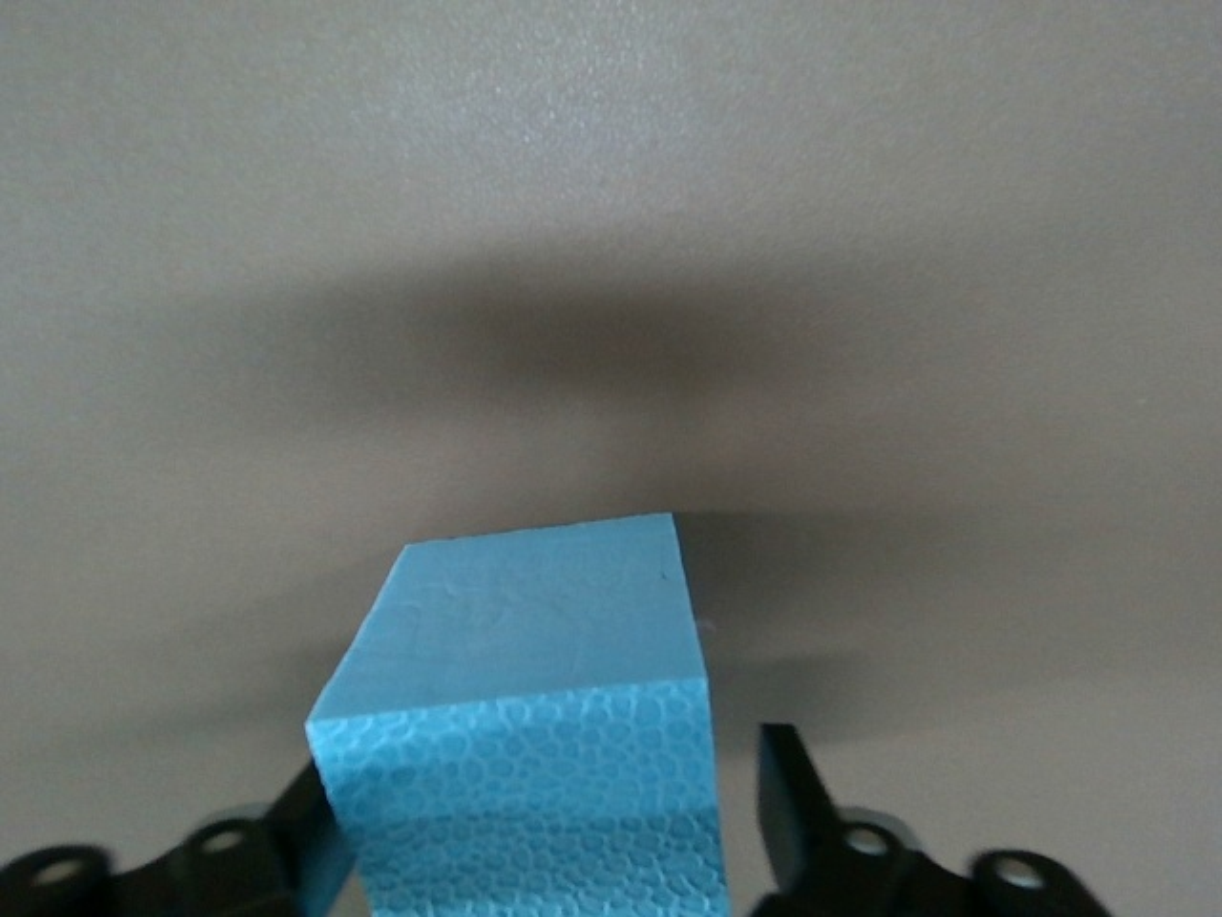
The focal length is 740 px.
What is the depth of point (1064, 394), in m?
0.163
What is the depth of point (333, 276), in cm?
14.8
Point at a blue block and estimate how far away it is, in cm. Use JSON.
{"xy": [510, 730], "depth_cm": 11.3}
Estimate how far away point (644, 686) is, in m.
0.111
